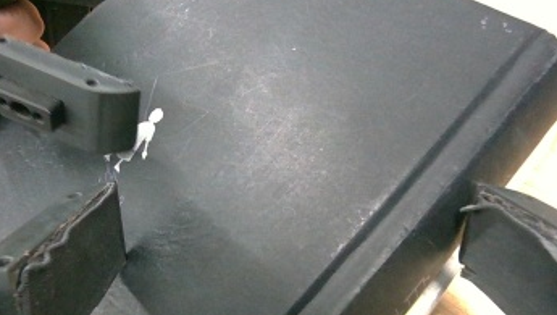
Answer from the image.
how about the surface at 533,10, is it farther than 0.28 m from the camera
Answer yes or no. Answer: no
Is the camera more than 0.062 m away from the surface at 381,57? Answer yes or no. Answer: yes
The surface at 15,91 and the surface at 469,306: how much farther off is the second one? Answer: approx. 0.028 m
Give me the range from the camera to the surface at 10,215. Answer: approx. 0.103 m
